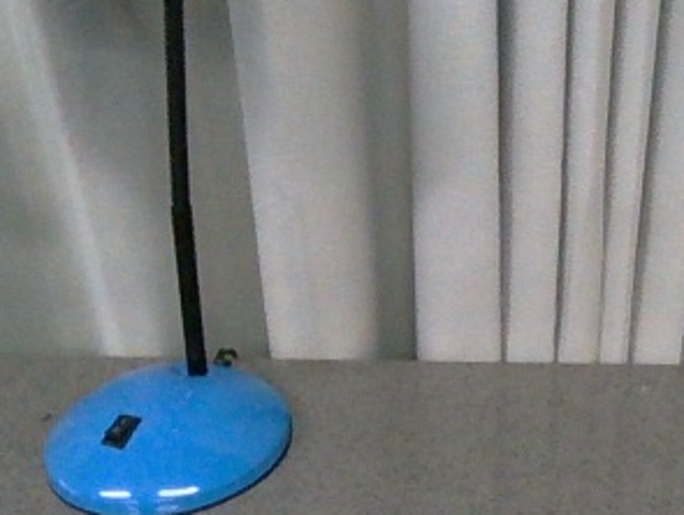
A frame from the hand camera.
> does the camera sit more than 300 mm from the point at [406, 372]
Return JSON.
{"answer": true}
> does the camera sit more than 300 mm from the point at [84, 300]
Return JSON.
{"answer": true}
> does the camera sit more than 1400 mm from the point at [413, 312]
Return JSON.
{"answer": false}
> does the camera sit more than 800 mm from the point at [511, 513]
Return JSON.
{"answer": false}
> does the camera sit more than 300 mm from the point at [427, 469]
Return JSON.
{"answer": true}
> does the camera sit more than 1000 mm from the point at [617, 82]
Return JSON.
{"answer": false}
